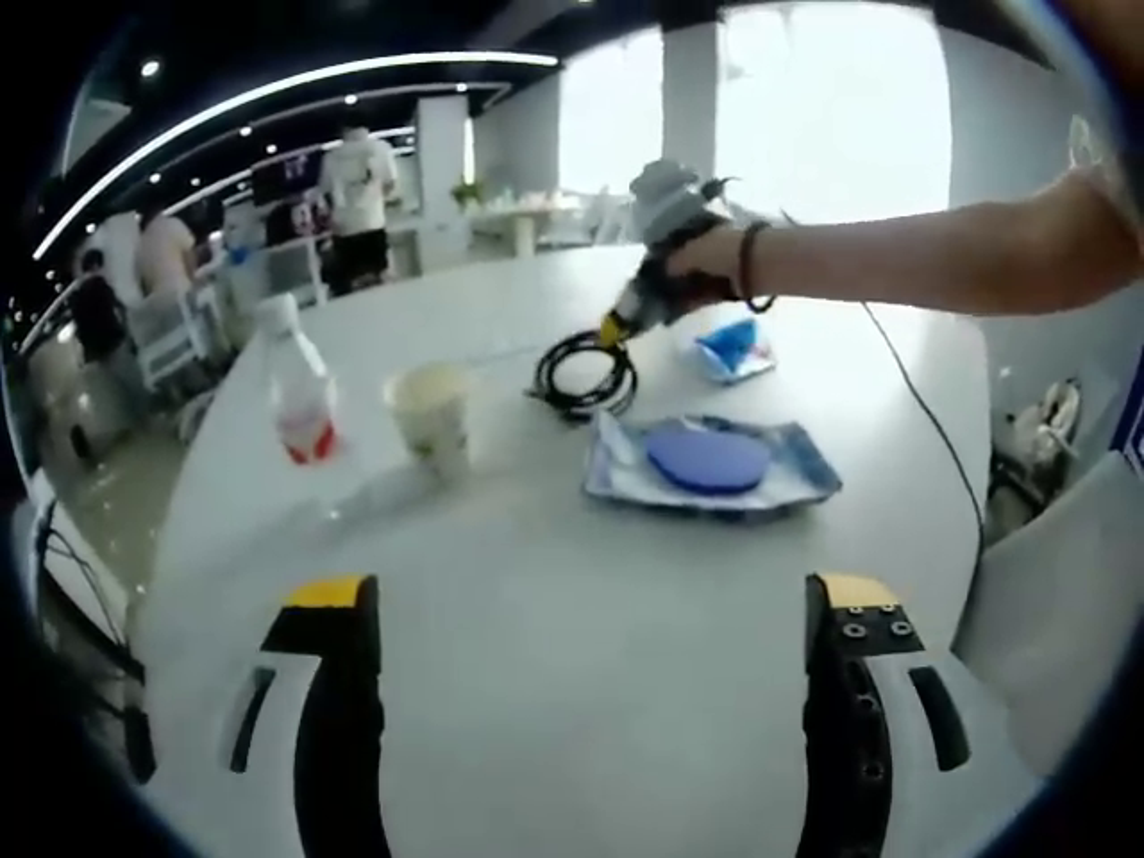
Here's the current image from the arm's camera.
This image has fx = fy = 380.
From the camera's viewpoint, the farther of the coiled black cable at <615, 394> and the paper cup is the coiled black cable.
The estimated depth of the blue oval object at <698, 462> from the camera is 29.9 centimetres.
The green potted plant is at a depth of 294.0 centimetres.
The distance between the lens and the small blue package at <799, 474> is 28.6 centimetres.
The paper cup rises 7.5 centimetres from the table.
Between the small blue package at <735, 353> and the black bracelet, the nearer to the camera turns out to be the black bracelet.
